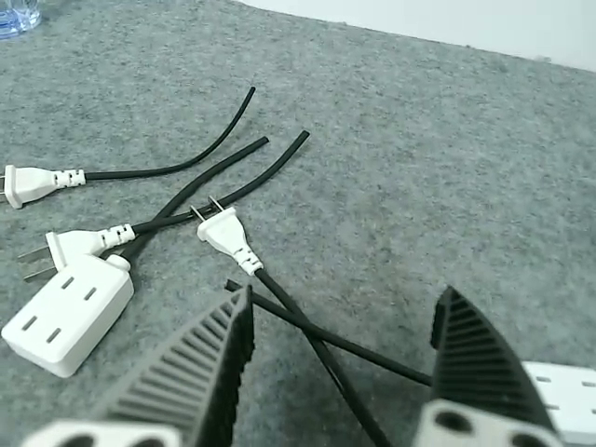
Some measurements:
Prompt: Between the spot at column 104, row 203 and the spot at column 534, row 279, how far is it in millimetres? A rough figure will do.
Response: 251 millimetres

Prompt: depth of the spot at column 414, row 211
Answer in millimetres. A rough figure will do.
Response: 267 millimetres

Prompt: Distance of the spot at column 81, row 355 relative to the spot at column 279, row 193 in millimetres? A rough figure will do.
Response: 138 millimetres

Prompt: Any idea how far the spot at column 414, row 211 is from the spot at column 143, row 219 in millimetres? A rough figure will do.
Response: 164 millimetres

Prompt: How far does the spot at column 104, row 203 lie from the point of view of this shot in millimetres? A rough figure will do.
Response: 239 millimetres

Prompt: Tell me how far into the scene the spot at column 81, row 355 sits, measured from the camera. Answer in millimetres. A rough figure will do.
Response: 179 millimetres

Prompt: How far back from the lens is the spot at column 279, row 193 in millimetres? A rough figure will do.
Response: 262 millimetres

